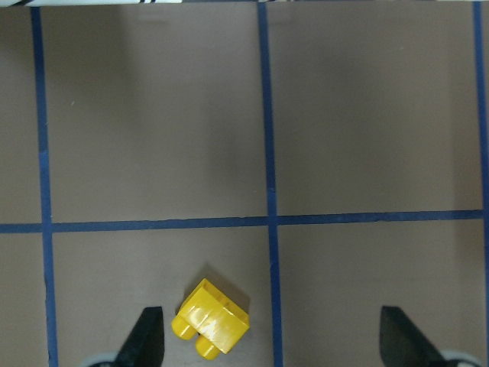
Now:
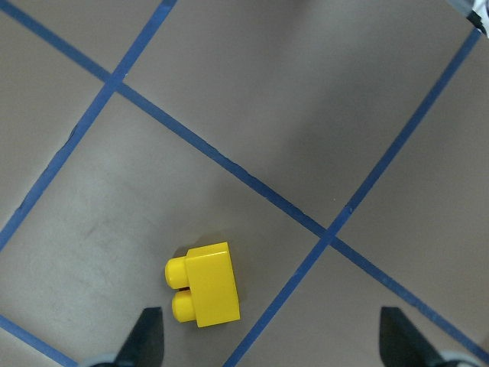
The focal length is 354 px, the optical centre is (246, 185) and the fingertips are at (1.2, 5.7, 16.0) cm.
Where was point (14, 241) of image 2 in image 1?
out of view
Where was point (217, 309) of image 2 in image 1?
[229, 332]
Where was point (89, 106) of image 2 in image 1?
[43, 256]
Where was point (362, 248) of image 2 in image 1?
[302, 210]
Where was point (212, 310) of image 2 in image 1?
[227, 335]
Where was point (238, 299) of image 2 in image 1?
[242, 312]
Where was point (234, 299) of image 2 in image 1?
[234, 317]
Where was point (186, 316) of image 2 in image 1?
[212, 353]
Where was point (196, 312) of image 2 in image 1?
[216, 344]
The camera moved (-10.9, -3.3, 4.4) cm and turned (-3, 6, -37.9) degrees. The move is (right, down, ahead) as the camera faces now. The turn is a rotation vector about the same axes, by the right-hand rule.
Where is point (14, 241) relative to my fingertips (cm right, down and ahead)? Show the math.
Match in image 1: out of view, so can't triangulate
Depth ≈ 31.5 cm
Right of the camera = (x - centre x) · depth / focal length = (14 - 246) · 31.5 / 354 = -20.6 cm
Down from the camera = (y - centre y) · depth / focal length = (241 - 185) · 31.5 / 354 = 5.0 cm
From the fingertips = (right, down, depth) - fingertips = (-20.6, 5.0, 31.5) - (1.2, 5.7, 16.0) = (-21.8, -0.7, 15.5) cm
If I closed now, would that point be between the fingertips? no
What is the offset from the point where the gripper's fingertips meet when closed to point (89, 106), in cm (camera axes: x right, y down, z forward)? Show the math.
Match in image 1: (43, 256)
Lens distortion: small
Corrected for the turn = (43, 256) rotated by (3, -6, 37.9) degrees = (-2, 81)
Shift in x = -2 - 89 = -91 px
Pixels from centre = -2 - 246 = -248 px
Depth = (focal length · move right - pixels from centre · move ahead) / shift = (354 · (-10.9) - (-248) · 4.4) / (-91) = (-3858.6 - (-1091.2)) / (-91) = -2767.4 / (-91) = 30.4 cm
Right of the camera = (x - centre x) · depth / focal length = (89 - 246) · 30.4 / 354 = -13.5 cm
Down from the camera = (y - centre y) · depth / focal length = (106 - 185) · 30.4 / 354 = -6.8 cm
From the fingertips = (right, down, depth) - fingertips = (-13.5, -6.8, 30.4) - (1.2, 5.7, 16.0) = (-14.7, -12.5, 14.4) cm
If I closed now, would that point be between the fingertips? no
